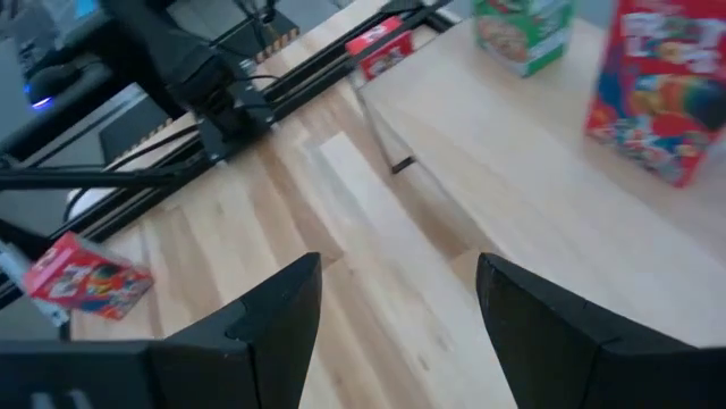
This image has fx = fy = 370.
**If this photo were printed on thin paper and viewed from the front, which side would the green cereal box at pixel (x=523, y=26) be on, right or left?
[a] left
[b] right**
b

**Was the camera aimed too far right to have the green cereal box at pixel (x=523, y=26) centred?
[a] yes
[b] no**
b

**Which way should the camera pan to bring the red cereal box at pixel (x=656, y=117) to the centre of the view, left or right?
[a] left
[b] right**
b

